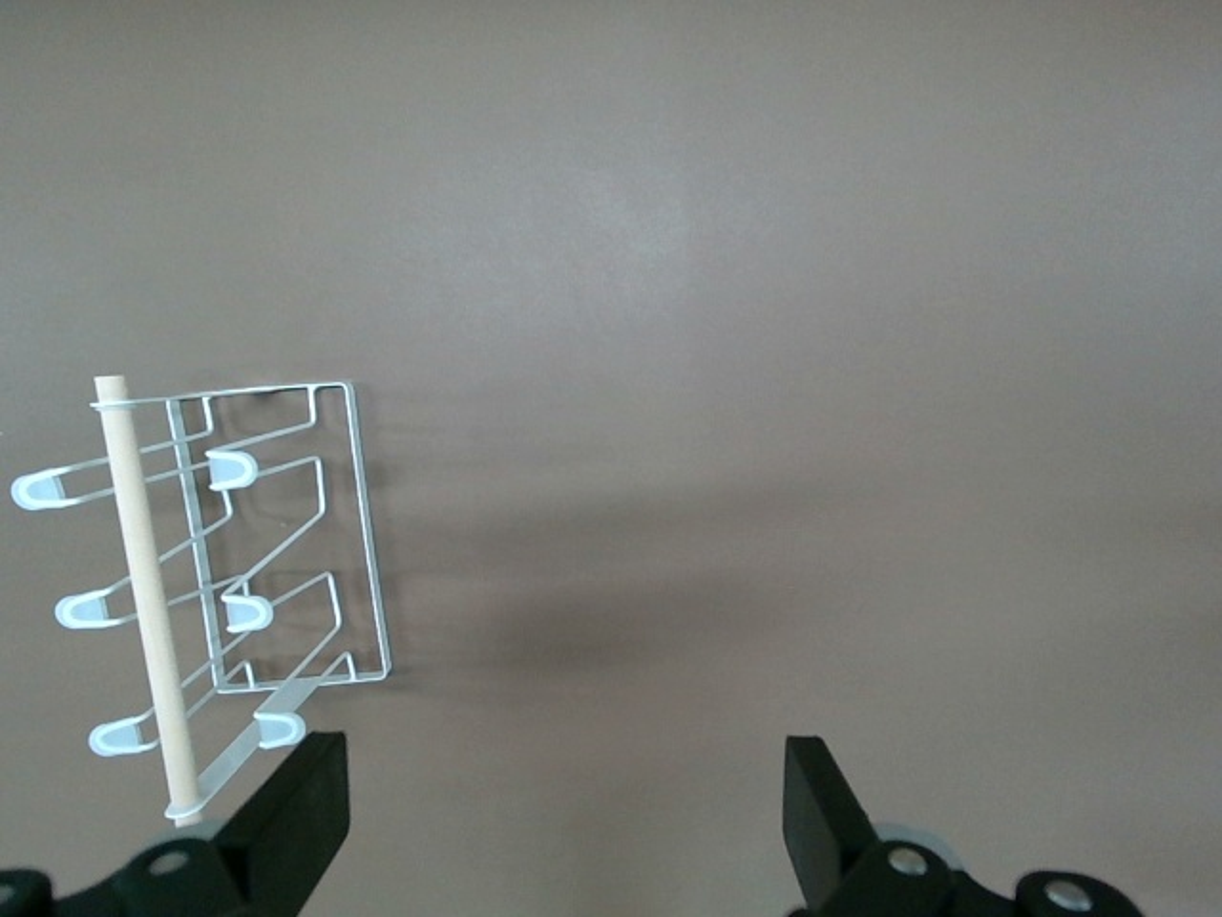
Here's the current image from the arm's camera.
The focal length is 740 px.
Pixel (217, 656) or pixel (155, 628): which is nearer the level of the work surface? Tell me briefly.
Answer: Of pixel (217, 656) and pixel (155, 628), pixel (217, 656) is lower.
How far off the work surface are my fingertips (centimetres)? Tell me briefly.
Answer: The fingertips are 38.8 cm off the work surface.
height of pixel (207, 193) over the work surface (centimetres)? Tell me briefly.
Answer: Measured up from the work surface, pixel (207, 193) is at 0.0 cm.
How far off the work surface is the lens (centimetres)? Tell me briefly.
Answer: The lens's height over the work surface is 54.0 cm.
